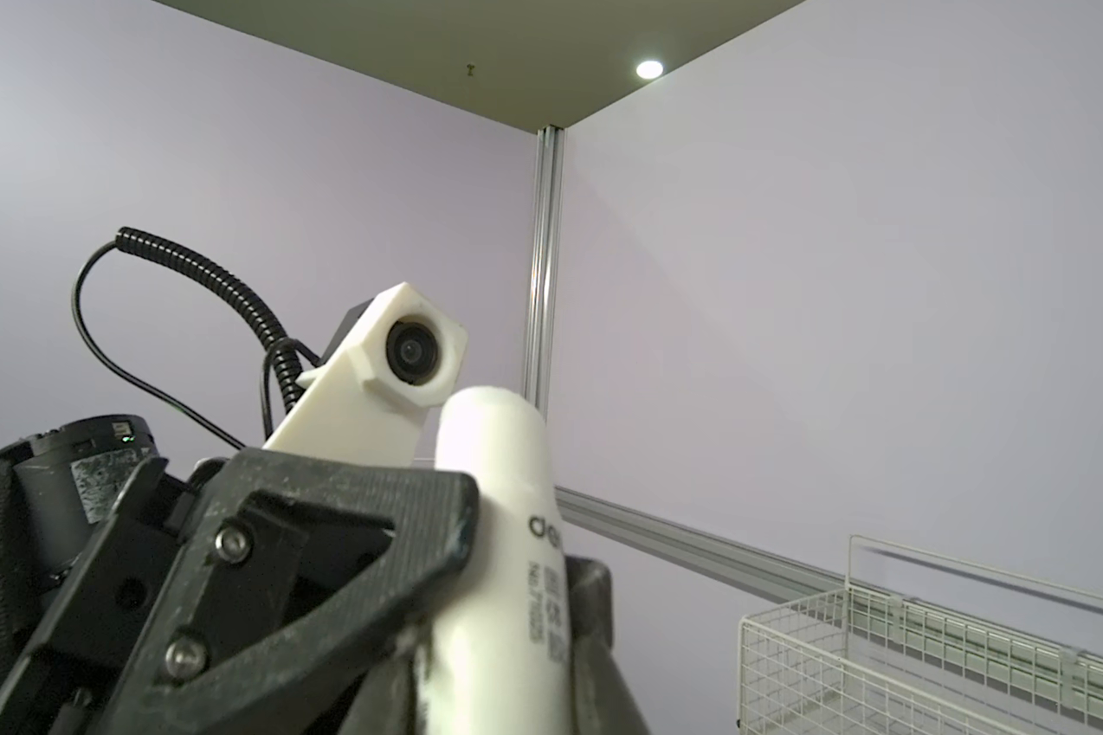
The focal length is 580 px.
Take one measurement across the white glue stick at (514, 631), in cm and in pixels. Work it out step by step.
Real size ≈ 2.0 cm
Endpoints: (428, 634), (569, 630)
Apparent size = √((569 − 428)² + (634 − 630)²) = 141 px
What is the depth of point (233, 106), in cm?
73.7
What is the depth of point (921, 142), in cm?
51.1
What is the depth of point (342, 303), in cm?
80.1
